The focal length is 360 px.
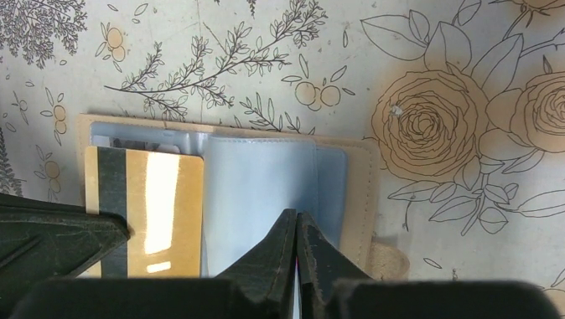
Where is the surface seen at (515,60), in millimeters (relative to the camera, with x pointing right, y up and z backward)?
(76, 32, -115)

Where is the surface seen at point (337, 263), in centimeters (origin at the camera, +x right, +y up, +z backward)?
(1.4, -2.6, -8.8)

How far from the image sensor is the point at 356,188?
0.145m

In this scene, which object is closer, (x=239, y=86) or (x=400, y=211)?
(x=400, y=211)

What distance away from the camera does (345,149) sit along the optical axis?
14.4cm

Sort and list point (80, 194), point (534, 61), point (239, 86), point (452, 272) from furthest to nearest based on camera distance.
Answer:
point (80, 194)
point (239, 86)
point (452, 272)
point (534, 61)

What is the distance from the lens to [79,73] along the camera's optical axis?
199mm

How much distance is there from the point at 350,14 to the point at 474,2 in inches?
1.64

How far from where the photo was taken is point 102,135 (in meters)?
0.196

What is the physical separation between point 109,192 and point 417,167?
137 mm

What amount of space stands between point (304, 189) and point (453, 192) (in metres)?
0.057

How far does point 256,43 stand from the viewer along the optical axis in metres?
0.153

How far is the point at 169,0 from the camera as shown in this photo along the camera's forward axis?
6.59 inches

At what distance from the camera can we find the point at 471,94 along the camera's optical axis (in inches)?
4.80

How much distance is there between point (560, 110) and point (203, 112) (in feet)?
0.453

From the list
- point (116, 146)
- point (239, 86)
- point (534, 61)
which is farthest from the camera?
point (116, 146)

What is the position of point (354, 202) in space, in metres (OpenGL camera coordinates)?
(0.029, -0.017, -0.146)

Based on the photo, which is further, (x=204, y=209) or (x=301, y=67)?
(x=204, y=209)

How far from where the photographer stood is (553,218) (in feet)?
0.384

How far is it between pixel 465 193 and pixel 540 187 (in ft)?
0.076

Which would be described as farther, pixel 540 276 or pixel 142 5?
pixel 142 5

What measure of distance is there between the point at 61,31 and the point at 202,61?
0.300 ft

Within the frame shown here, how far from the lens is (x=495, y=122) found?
0.120m
